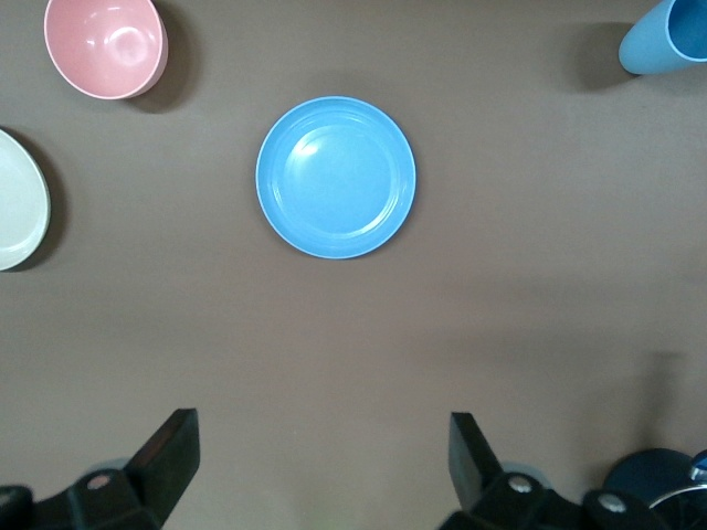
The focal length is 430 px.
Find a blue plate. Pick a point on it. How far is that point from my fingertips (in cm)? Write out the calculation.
Where the fingertips would meet: pixel (328, 422), depth ≈ 16.4 cm
Blue plate: pixel (337, 176), depth ≈ 54.7 cm
Forward = object depth − fingertip depth = 54.7 − 16.4 = 38.3 cm
Right of the fingertips ≈ -1.3 cm
Down from the fingertips ≈ -17.6 cm
Straight-line distance = √(forward² + right² + down²) = √(38.3² + (-1.3)² + (-17.6)²) = 42.2 cm
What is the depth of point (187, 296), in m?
0.59
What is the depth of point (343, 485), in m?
0.64
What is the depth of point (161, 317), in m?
0.60
